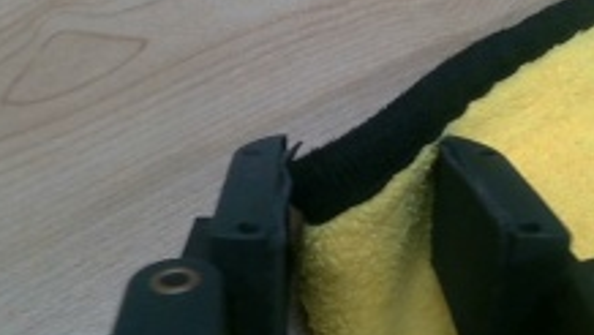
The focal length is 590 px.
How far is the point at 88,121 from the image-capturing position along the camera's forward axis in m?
0.120

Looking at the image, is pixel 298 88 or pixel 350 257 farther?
pixel 298 88

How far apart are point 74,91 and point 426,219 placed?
0.248 ft

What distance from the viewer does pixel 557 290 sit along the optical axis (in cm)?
7.2

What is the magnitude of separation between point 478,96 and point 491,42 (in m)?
0.017

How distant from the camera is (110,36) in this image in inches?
5.09

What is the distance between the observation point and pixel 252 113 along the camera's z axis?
124mm

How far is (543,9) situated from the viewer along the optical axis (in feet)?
0.448

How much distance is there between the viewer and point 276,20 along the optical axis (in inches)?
5.34

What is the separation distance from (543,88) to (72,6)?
0.337 feet

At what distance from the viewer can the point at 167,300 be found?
2.63 inches

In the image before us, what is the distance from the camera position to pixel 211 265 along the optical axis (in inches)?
2.85

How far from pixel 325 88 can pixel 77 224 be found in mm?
58

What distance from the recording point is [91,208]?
112 millimetres

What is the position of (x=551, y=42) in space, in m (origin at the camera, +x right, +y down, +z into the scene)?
(0.055, -0.027, 0.126)

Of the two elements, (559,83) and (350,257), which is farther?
(559,83)

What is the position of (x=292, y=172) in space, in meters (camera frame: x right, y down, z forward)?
(-0.001, 0.001, 0.094)

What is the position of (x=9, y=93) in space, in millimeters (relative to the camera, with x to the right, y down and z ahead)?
(-59, -15, 121)

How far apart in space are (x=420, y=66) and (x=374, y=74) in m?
0.011

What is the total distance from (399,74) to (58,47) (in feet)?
0.245

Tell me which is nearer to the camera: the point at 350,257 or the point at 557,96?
the point at 350,257

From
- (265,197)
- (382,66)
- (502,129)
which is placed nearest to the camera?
(265,197)

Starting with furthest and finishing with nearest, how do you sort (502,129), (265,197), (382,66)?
(382,66)
(502,129)
(265,197)
